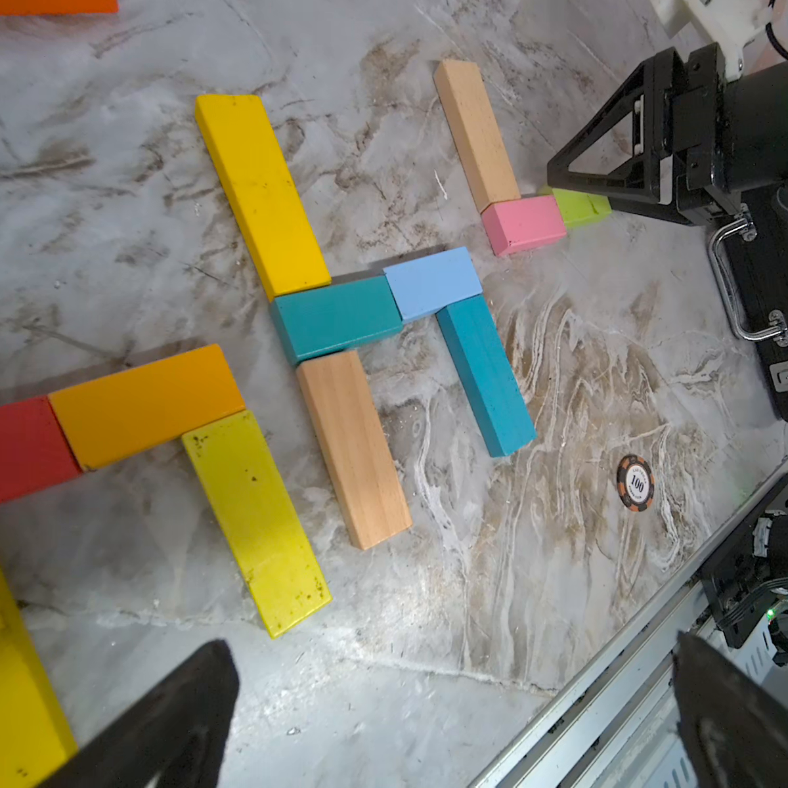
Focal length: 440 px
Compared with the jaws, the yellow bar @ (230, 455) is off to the left.
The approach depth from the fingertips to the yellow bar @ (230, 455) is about 9.7cm.
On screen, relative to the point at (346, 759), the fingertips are higher.
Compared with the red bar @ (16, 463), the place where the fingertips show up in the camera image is lower.
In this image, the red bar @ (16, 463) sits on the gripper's left.
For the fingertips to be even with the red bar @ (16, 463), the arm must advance 6.6cm.
